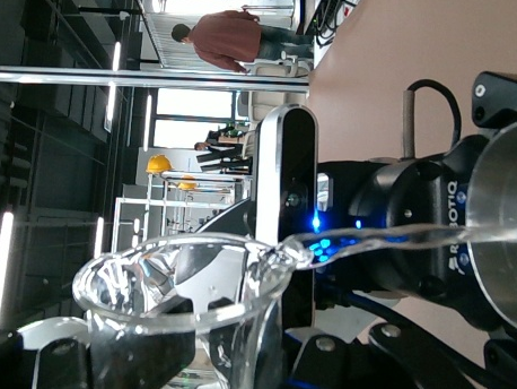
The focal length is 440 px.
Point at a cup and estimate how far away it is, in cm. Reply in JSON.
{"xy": [213, 343], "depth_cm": 10.0}
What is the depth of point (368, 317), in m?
0.234
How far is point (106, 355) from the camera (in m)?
0.098
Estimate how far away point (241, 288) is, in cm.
13.0
